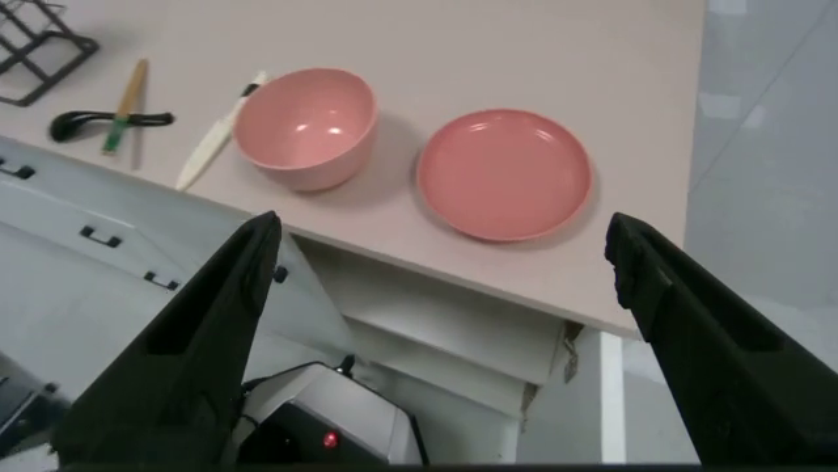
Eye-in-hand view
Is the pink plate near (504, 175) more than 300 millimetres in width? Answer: no
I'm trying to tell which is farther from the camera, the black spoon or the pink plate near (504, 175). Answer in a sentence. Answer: That would be the black spoon.
